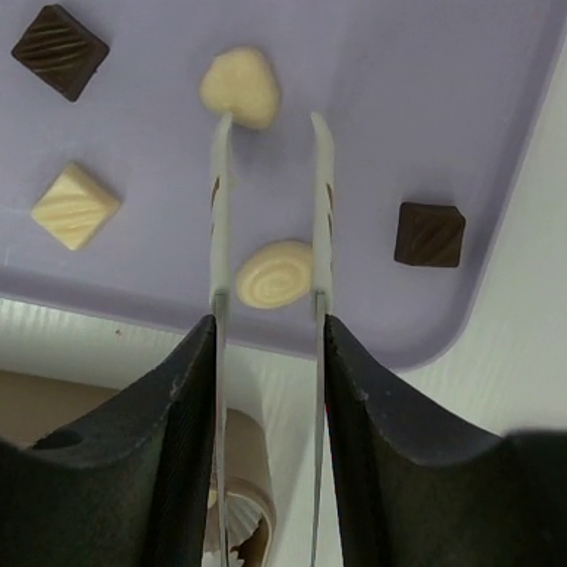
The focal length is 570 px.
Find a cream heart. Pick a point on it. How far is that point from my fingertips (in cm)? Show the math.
Where the fingertips would meet: pixel (269, 329), depth ≈ 14.9 cm
Cream heart: pixel (241, 86), depth ≈ 22.0 cm
Ahead = object depth - fingertip depth = 22.0 - 14.9 = 7.1 cm
Right of the fingertips ≈ -1.1 cm
Down from the fingertips ≈ -8.3 cm
Straight-line distance = √(ahead² + right² + down²) = √(7.1² + (-1.1)² + (-8.3)²) = 11.0 cm
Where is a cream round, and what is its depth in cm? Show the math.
Location: (274, 276)
Edges: (237, 274), (310, 274)
Size in pixels = 310 - 237 = 73 px
Real size ≈ 3.1 cm
Distance = focal length · real size / size in pixels = 570 · 3.1 / 73 = 24.2 cm
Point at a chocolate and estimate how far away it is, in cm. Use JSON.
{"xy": [76, 206], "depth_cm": 22.5}
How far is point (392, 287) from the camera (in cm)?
26.1
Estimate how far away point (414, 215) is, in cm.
24.5
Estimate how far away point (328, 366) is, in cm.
12.4
